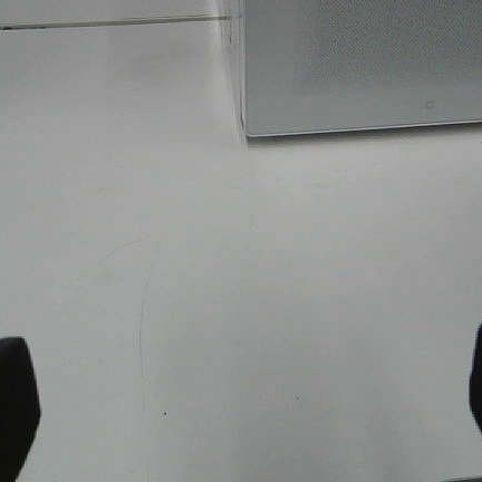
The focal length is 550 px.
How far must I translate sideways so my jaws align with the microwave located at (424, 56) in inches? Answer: That's 6 inches right.
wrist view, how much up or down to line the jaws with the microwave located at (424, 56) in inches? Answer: I'd say 2 inches up.
